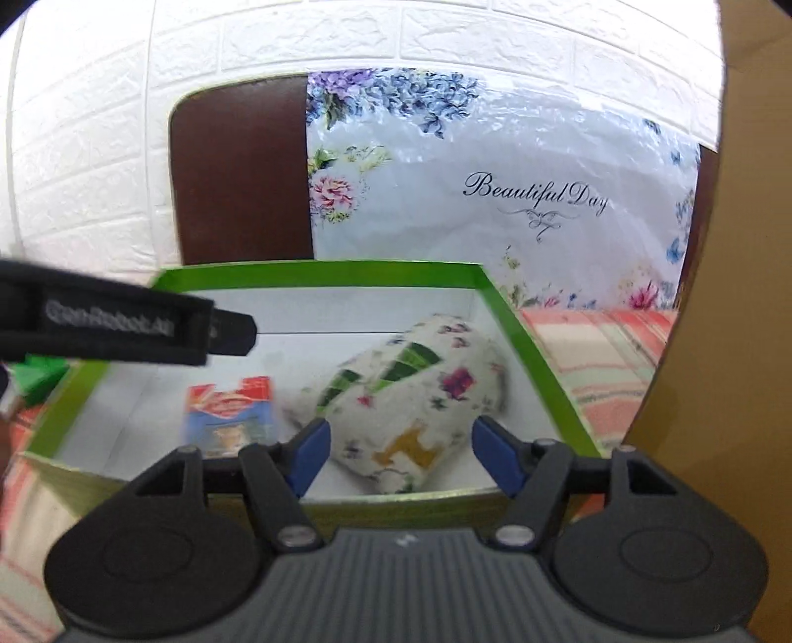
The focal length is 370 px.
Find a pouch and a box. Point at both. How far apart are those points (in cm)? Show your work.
Pouch: pixel (416, 396), depth: about 18.8 cm
Box: pixel (317, 270), depth: about 28.4 cm
Difference in the image plane: about 11.3 cm
Depth difference = 28.4 - 18.8 = 9.6 cm
Distance = sqrt(difference in the image plane^2 + depth difference^2) = sqrt(11.3^2 + 9.6^2) = 14.8 cm
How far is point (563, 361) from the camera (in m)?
0.297
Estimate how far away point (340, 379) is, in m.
0.208
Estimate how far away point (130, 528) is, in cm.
4.7
